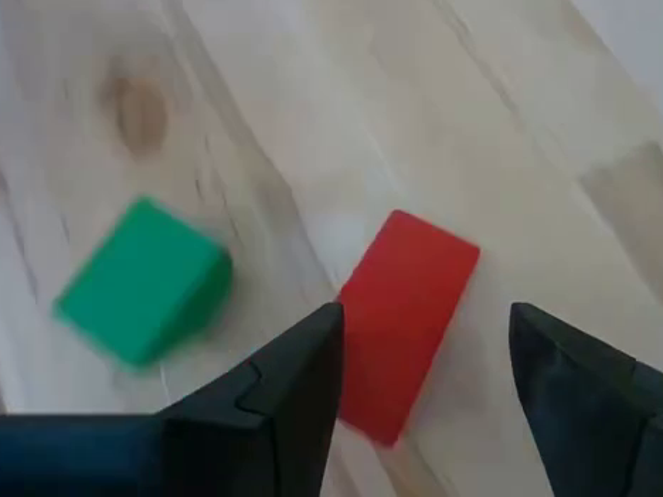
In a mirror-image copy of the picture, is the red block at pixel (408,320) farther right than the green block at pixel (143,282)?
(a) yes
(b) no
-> (b) no
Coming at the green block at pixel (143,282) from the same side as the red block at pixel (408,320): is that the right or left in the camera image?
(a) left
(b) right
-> (b) right
